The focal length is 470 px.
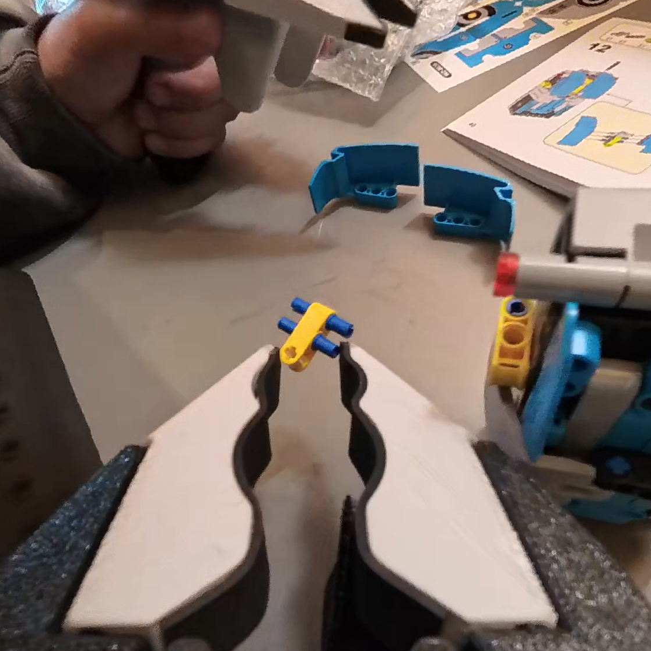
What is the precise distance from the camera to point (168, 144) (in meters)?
0.287

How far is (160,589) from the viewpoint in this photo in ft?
0.201

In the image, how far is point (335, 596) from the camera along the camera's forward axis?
0.152 m

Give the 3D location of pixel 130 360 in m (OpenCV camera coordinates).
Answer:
(-0.099, 0.019, 0.234)

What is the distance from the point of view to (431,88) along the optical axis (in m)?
0.316

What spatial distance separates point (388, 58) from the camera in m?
0.293

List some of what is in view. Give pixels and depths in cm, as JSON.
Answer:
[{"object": "small yellow connector", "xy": [307, 335], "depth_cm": 15.0}]

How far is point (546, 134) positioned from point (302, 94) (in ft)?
0.531

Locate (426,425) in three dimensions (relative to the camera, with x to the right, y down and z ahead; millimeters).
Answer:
(21, 22, 97)

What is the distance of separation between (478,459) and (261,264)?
189mm

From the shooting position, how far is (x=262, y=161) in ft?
1.009

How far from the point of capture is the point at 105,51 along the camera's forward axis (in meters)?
0.252

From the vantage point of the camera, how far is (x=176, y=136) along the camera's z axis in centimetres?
28.2
